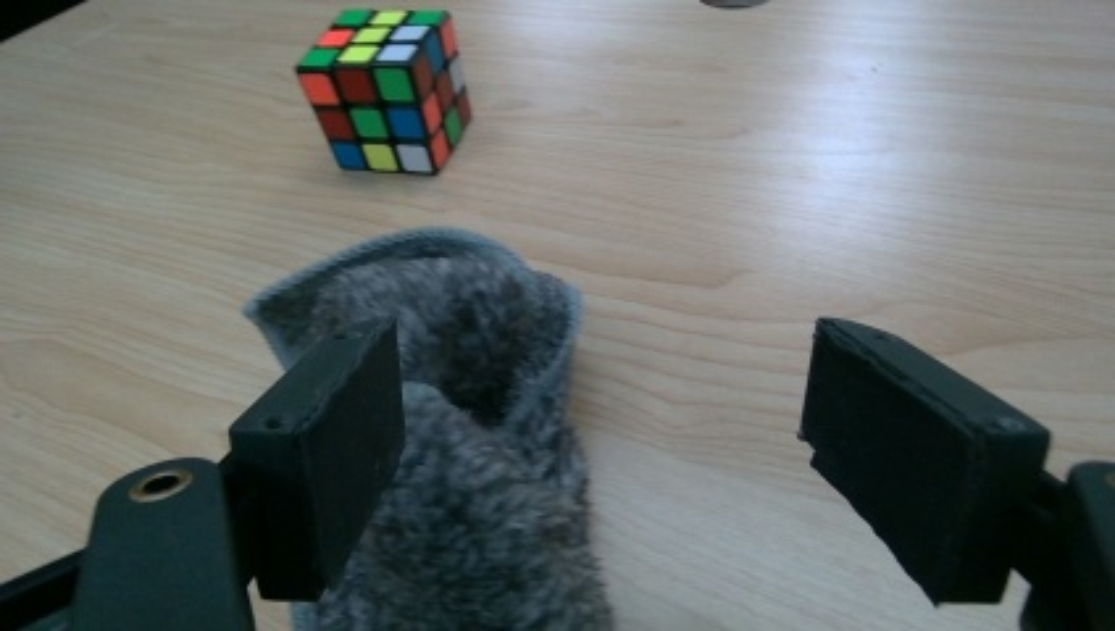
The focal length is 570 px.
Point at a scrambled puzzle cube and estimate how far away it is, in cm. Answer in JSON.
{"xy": [382, 77], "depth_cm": 24.9}
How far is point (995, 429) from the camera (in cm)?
6.2
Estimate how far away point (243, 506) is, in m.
0.063
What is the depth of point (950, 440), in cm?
6.5
